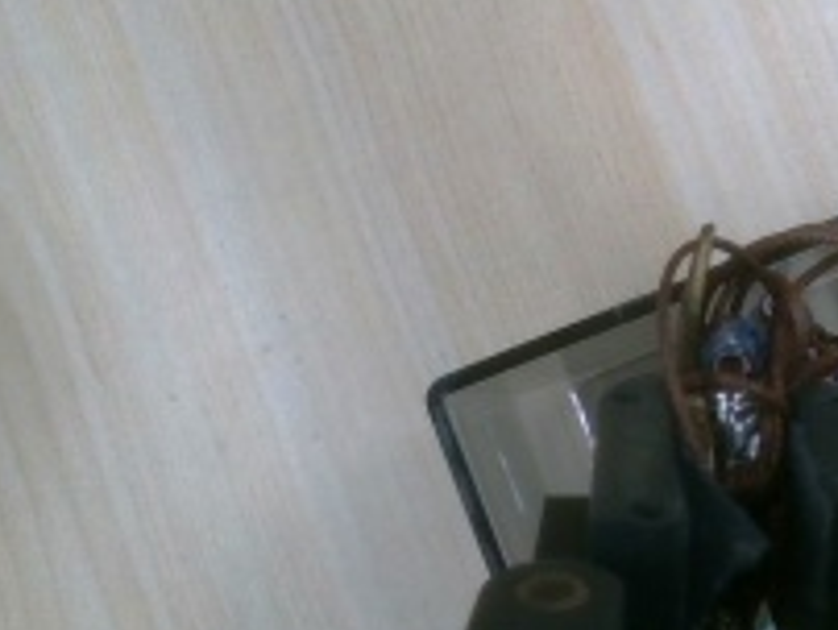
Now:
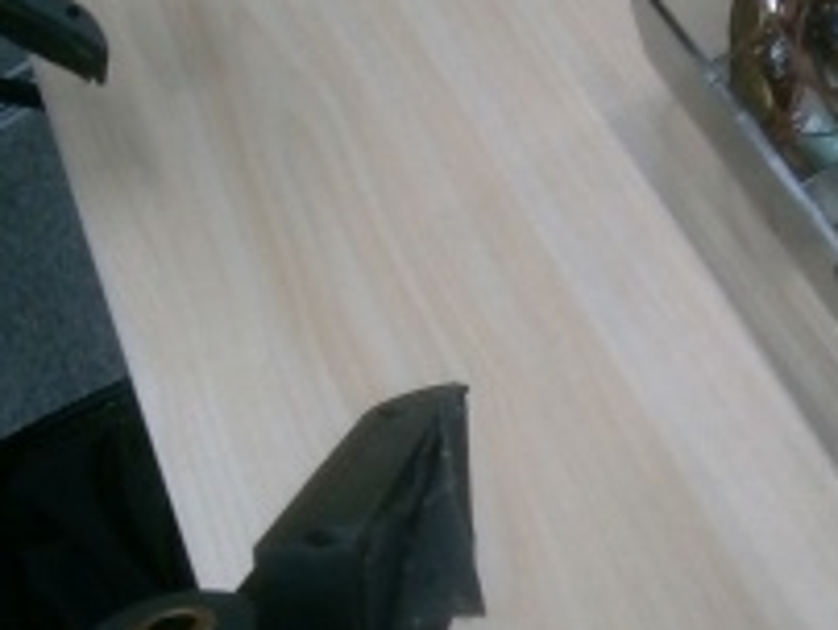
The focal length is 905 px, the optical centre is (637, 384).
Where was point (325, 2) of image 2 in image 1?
[24, 60]
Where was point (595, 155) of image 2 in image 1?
[433, 479]
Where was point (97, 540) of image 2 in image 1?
out of view
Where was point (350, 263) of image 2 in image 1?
[80, 566]
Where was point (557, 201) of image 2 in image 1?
[374, 542]
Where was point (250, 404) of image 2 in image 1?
out of view
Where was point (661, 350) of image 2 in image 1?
out of view
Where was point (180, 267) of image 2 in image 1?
out of view
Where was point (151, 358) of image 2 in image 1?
out of view
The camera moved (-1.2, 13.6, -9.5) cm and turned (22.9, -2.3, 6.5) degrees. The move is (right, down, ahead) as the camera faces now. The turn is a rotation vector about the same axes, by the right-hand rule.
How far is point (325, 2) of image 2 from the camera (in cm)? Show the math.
Same point in image 1: (24, 60)
Lens distortion: small
Without the rotation = (24, 60) rotated by (-22.9, 2.3, -6.5) degrees = (90, 501)
Disparity in y = 501 - 2 = 499 px
Pixels from centre = 501 - 384 = 117 px
Depth = (focal length × move down - pixels from centre × move ahead) / disparity = (905 × 13.6 - 117 × (-9.5)) / 499 = (12308 - (-1111.5)) / 499 = 13419.5 / 499 = 26.9 cm
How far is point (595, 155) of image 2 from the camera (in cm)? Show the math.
Same point in image 1: (433, 479)
Lens distortion: small
Without the rotation = (433, 479) rotated by (-22.9, 2.3, -6.5) degrees = (482, 905)
Disparity in y = 905 - 155 = 750 px
Pixels from centre = 905 - 384 = 521 px
Depth = (focal length × move down - pixels from centre × move ahead) / disparity = (905 × 13.6 - 521 × (-9.5)) / 750 = (12308 - (-4949.5)) / 750 = 17257.5 / 750 = 23.0 cm
